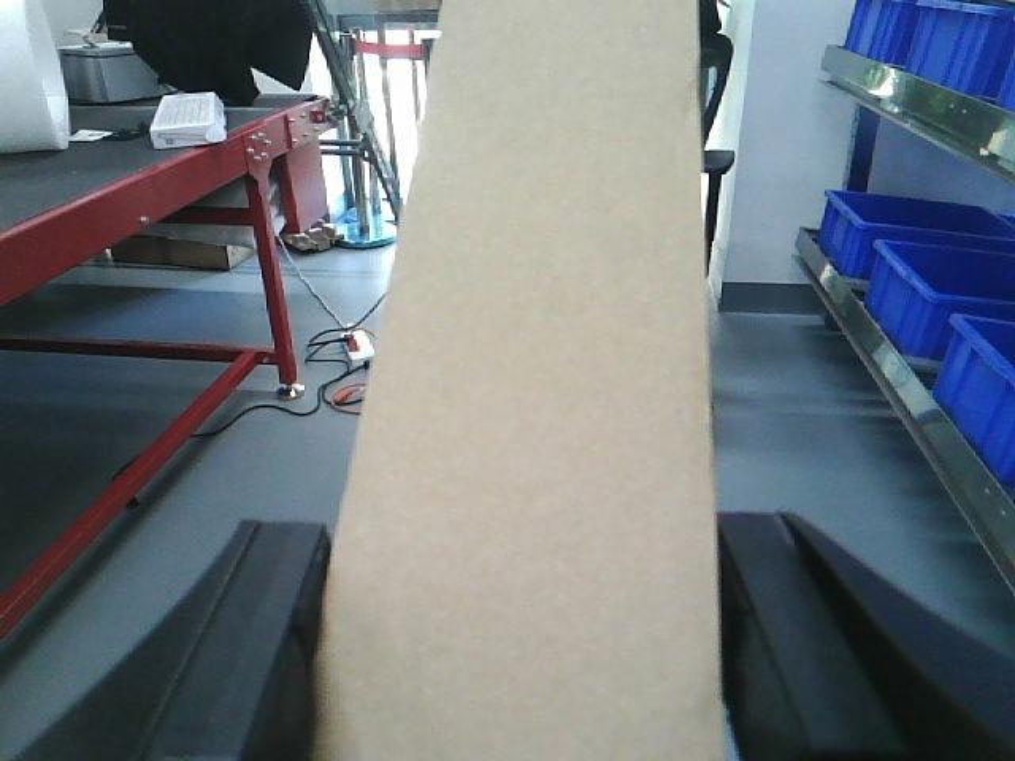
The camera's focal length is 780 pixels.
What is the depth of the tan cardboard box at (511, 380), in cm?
9.9
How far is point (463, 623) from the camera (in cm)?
8.7
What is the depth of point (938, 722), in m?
0.068
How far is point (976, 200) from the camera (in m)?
2.570
